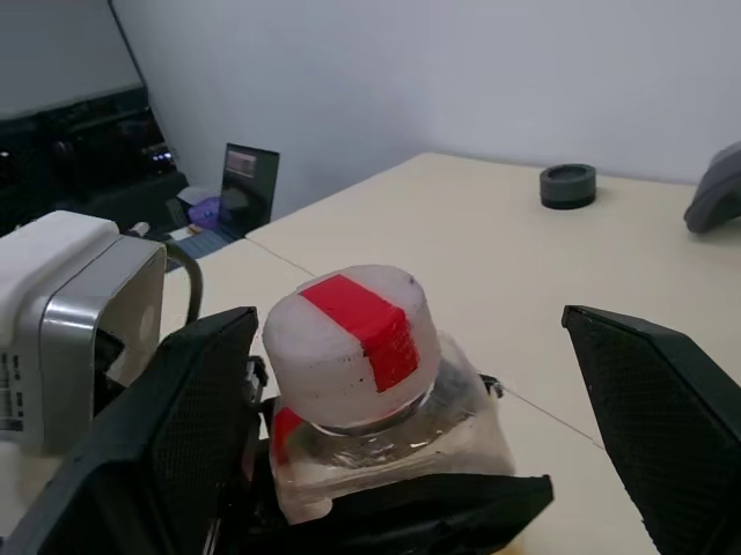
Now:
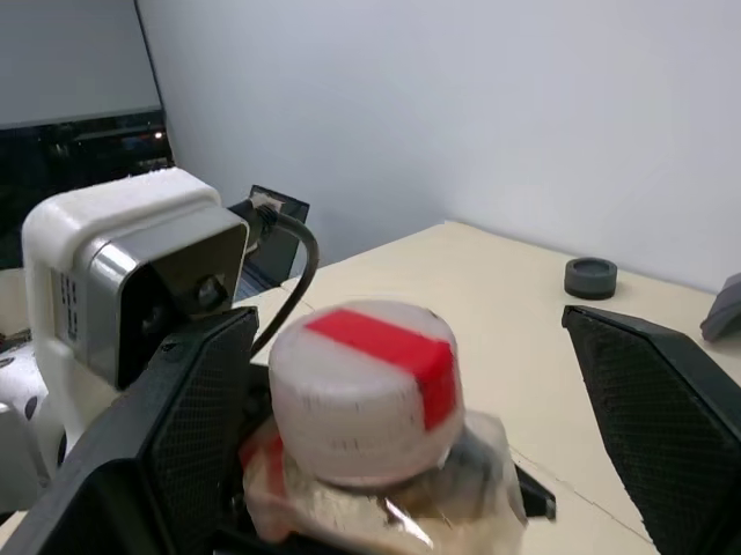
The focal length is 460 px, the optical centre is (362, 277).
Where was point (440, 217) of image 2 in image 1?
[415, 150]
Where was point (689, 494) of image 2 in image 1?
on the gripper
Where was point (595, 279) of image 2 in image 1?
[572, 184]
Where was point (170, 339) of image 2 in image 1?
on the gripper
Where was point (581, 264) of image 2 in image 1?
[557, 172]
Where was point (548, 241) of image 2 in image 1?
[527, 155]
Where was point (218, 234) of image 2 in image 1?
moved
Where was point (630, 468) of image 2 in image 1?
on the gripper
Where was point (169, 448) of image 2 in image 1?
on the gripper
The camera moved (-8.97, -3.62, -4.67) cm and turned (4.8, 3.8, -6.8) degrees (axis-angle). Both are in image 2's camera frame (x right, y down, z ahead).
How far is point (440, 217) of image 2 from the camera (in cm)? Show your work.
In image 1: (415, 150)
Lens distortion: small
Corrected for the turn = (415, 150) rotated by (-4.8, -3.8, 6.8) degrees = (396, 196)
Disparity in x = 396 − 440 = -44 px
Pixels from centre = 396 − 362 = 34 px
Depth = (focal length × move right − pixels from centre × move ahead) ÷ disparity = (460 × (-8.97) − 34 × (-4.67)) ÷ (-44) = (-4126.2 − (-158.78)) ÷ (-44) = -3967.42 ÷ (-44) = 90.2 cm
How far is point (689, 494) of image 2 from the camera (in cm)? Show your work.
In image 1: it moves with the camera, so can't triangulate
Depth by eye ≈ 6.4 cm
